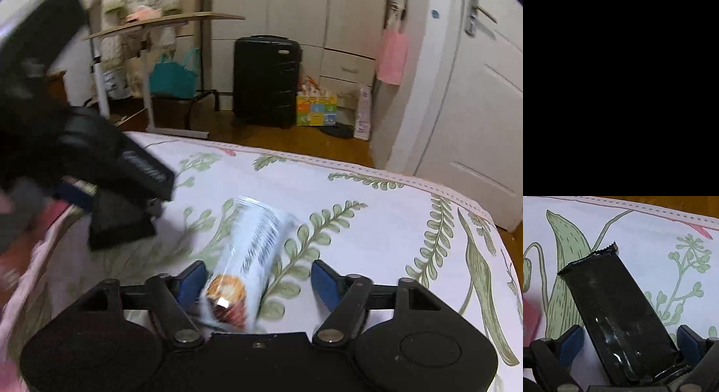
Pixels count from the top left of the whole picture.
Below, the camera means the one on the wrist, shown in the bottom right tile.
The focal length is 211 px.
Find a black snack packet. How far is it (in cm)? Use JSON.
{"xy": [620, 320], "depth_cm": 15.6}
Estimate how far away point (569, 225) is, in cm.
23.0
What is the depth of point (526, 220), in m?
0.241
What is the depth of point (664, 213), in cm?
25.7
